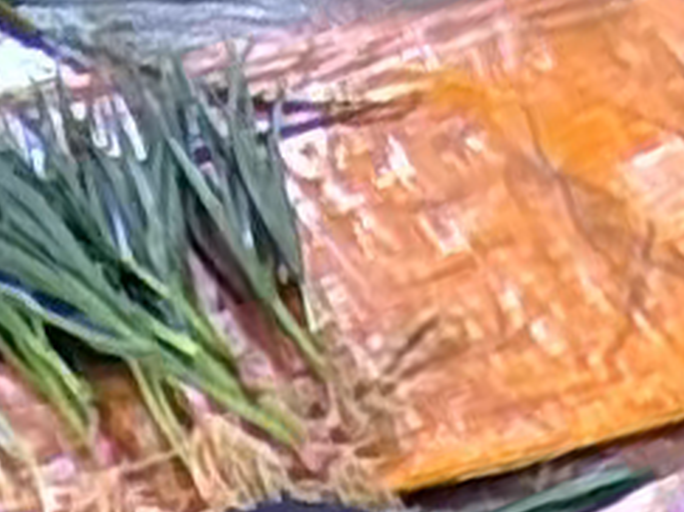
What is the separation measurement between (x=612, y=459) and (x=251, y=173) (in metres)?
0.37

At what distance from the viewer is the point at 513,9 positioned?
137.8 cm

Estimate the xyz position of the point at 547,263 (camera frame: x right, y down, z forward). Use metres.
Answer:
(0.130, 0.004, 1.147)

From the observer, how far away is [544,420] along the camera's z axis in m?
1.02

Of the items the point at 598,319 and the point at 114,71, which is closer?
the point at 598,319

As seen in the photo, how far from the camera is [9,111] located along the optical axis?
128.0 cm

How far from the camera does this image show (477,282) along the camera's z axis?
113.1 centimetres

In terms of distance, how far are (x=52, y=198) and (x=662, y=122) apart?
43.6cm

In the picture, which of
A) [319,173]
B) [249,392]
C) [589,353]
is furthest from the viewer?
[319,173]

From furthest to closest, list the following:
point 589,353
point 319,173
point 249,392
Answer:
1. point 319,173
2. point 589,353
3. point 249,392

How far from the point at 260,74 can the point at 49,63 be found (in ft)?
0.53

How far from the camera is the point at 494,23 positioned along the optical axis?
136.9 cm

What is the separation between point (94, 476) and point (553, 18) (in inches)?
23.13

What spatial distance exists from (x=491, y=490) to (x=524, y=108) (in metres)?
0.39

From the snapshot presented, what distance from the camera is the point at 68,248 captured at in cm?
108.3

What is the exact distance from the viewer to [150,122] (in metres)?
1.28

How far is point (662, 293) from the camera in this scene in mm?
1119

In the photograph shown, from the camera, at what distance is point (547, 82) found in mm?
1305

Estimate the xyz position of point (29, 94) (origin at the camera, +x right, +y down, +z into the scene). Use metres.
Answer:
(-0.229, -0.118, 1.305)

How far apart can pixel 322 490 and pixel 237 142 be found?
0.39m

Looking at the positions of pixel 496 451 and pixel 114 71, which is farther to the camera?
pixel 114 71

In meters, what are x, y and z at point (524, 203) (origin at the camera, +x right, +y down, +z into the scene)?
(0.121, -0.035, 1.196)

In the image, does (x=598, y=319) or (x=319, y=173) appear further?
(x=319, y=173)
